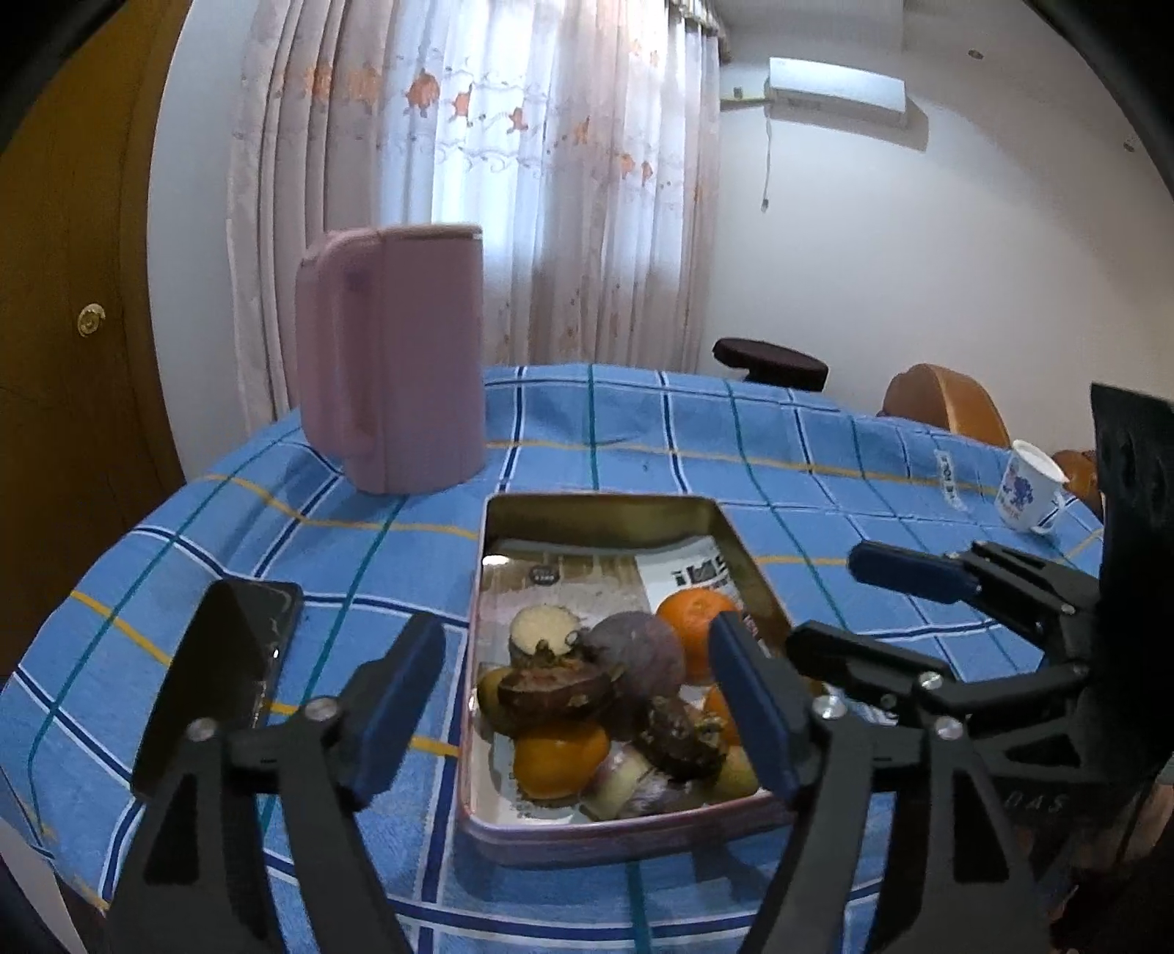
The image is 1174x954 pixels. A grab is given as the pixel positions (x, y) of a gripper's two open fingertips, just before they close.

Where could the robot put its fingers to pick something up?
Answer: [[523, 793], [616, 902]]

